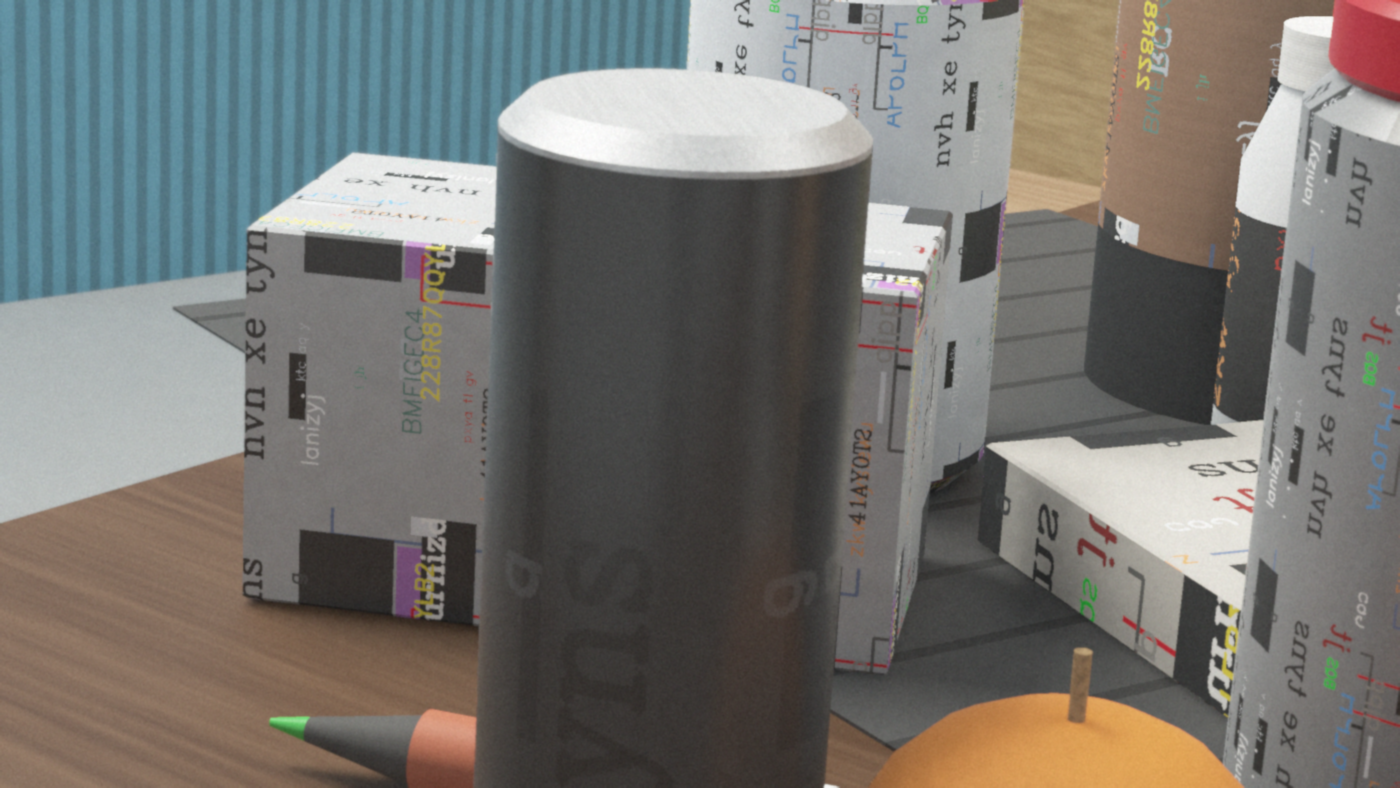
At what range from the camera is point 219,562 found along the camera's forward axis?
0.60 meters

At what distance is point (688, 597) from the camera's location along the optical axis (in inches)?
16.08

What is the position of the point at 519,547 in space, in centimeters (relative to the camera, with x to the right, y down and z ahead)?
(-2.6, 2.2, 41.6)

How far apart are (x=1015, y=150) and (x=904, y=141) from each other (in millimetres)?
4140

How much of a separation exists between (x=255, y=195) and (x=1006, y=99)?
368.5cm

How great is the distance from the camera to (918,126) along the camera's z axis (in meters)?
0.63

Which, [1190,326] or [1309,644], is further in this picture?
[1190,326]

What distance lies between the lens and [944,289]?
1.982ft

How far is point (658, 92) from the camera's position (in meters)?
0.42

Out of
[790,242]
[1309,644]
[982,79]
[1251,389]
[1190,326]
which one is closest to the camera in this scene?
[790,242]

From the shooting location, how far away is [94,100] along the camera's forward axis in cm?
404.9

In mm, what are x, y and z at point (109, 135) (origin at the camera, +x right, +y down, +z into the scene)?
(-819, -359, 4078)

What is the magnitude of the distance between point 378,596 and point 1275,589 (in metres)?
0.18

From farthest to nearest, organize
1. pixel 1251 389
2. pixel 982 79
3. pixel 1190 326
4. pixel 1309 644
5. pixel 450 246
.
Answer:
pixel 1190 326 > pixel 1251 389 > pixel 982 79 > pixel 450 246 > pixel 1309 644

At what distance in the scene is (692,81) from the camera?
42.8 centimetres

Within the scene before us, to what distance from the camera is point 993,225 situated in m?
0.65

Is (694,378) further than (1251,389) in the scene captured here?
No

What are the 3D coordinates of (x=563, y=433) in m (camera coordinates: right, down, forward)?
(-0.019, 0.005, 0.406)

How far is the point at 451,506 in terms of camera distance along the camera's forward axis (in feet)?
1.87

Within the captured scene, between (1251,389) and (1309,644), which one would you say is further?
(1251,389)

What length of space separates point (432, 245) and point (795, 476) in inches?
6.43

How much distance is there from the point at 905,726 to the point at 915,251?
94 mm

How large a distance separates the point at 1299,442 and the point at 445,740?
0.492 ft
